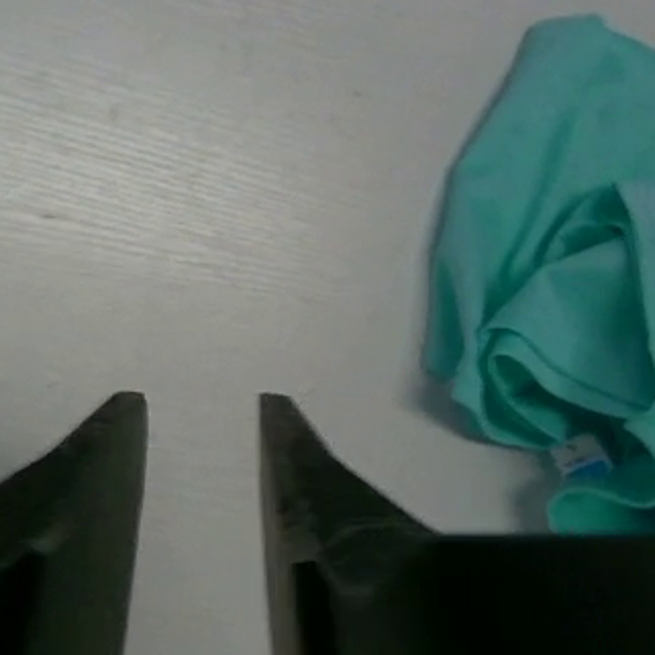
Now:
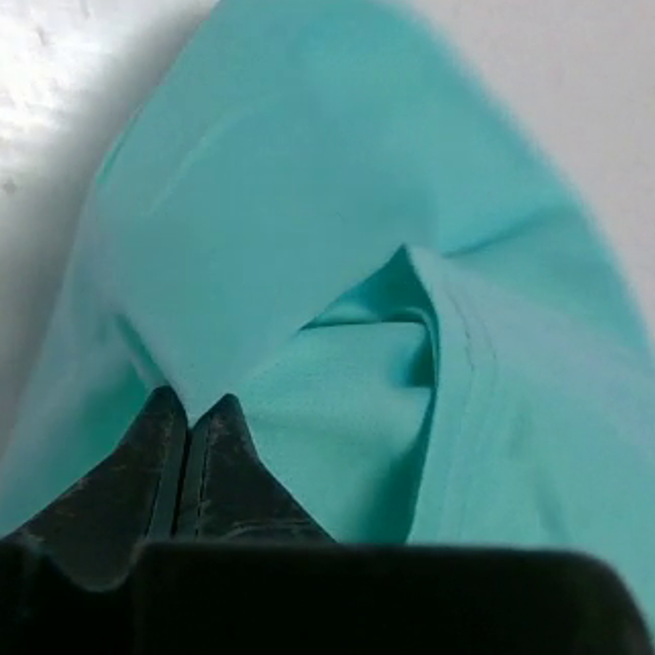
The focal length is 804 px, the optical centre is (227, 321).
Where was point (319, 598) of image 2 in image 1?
on the gripper
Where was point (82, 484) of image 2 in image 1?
on the gripper
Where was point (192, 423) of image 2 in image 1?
on the gripper
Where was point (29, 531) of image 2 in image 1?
on the gripper
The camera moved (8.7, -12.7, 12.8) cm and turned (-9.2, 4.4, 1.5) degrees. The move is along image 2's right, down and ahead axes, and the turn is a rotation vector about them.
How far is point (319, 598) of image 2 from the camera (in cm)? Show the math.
Match in image 1: it moves with the camera, so can't triangulate
Estimated depth: about 3.3 cm
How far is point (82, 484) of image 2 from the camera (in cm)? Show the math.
Match in image 1: it moves with the camera, so can't triangulate
Estimated depth: about 9.8 cm
